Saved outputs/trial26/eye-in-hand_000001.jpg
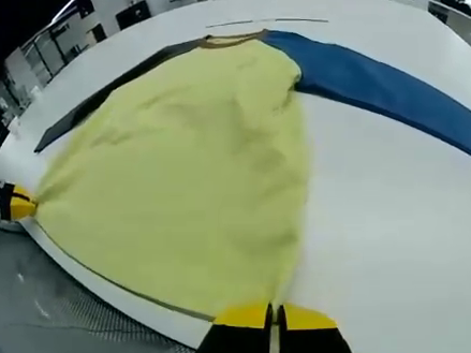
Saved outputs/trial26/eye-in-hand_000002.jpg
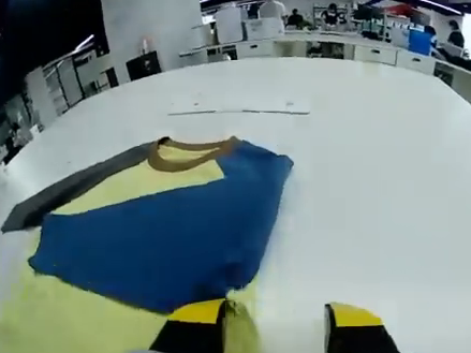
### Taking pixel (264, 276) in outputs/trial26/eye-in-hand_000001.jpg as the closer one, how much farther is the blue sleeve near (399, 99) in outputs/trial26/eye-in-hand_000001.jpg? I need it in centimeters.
About 6.9 cm further away.

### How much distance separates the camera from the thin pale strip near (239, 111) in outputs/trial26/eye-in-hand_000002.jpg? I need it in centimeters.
Depth: 40.1 cm.

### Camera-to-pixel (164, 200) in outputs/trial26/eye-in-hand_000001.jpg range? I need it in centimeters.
17.7 cm or so.

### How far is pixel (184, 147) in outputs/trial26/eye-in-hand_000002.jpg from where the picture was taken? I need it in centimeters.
31.6 cm or so.

